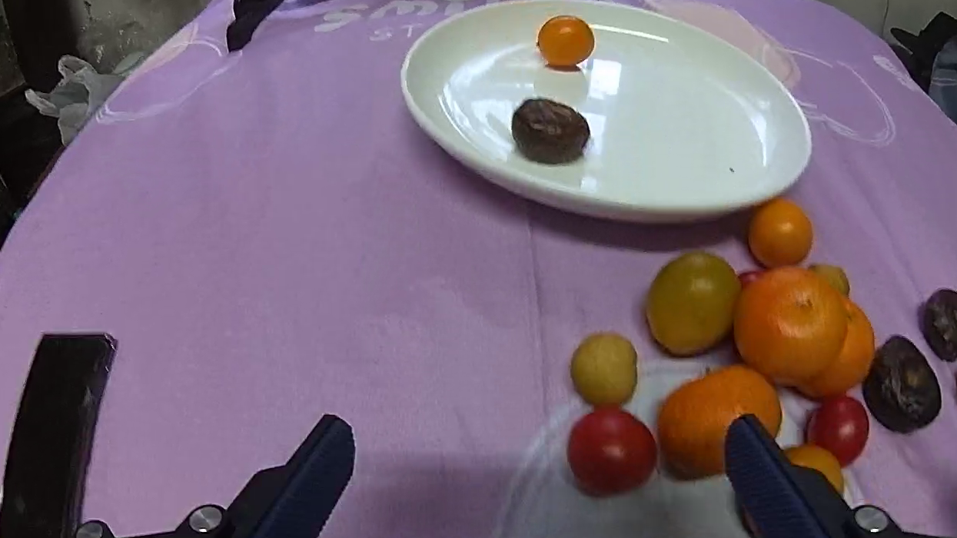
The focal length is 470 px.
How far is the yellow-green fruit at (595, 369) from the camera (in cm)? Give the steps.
Physical span ≈ 2.4 cm
Endpoints: (570, 369), (636, 369)
Apparent span = 636 - 570 = 66 px
Depth = focal length * physical span / apparent span = 470 * 2.4 / 66 = 17.1 cm
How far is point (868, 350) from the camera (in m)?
0.164
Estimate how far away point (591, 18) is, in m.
0.340
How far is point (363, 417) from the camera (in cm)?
16.7
